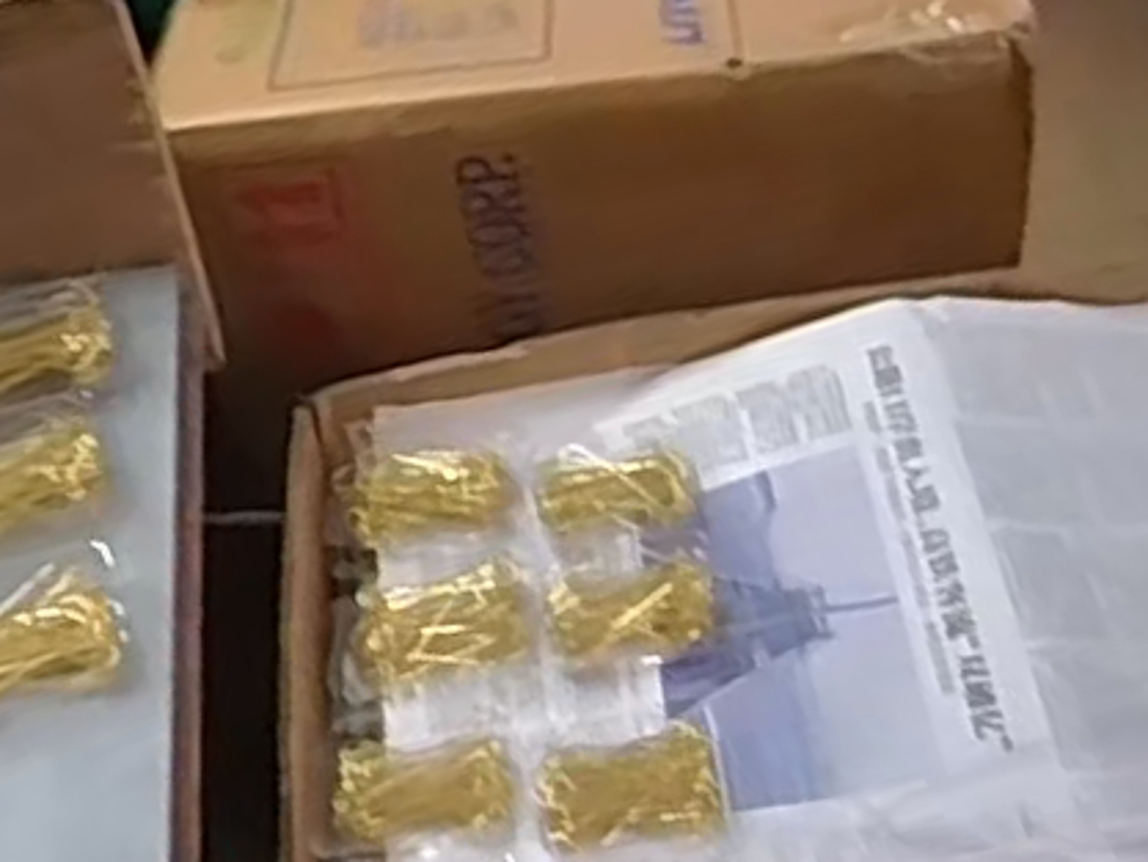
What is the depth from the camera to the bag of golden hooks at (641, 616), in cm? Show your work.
Edges: (548, 630), (716, 599)
Actual size parallel to the image plane ≈ 7.5 cm
Size in the image = √((716 − 548)² + (630 − 599)²) = 171 px
Focal length ≈ 1560 px
Distance = focal length × actual size / size in the image = 1560 × 7.5 / 171 = 68.4 cm
